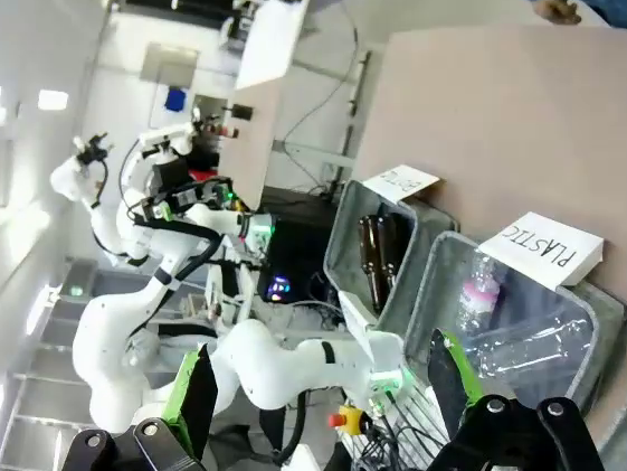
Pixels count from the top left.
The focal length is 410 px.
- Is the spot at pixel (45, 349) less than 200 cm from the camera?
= nope
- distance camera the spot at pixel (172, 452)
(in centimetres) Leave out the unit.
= 8.2
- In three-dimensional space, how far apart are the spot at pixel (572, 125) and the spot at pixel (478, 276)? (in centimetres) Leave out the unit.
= 24.0
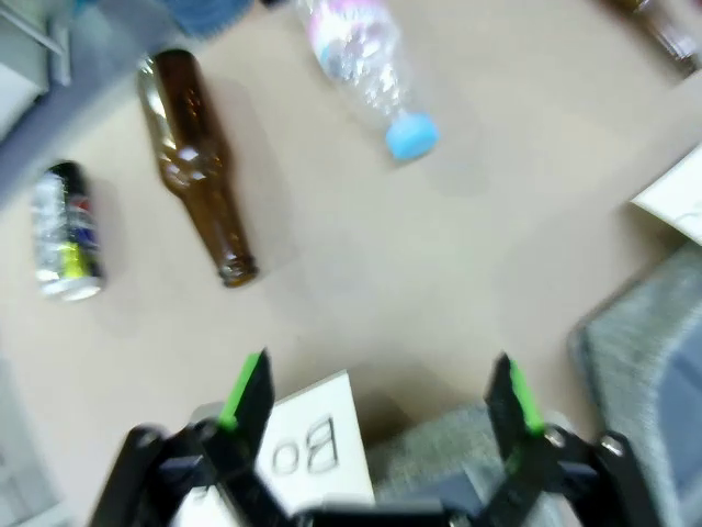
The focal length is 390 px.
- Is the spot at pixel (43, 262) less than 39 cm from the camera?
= yep
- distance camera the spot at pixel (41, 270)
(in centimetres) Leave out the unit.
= 26.3
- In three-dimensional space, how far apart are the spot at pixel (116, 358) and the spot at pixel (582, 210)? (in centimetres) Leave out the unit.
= 37.1
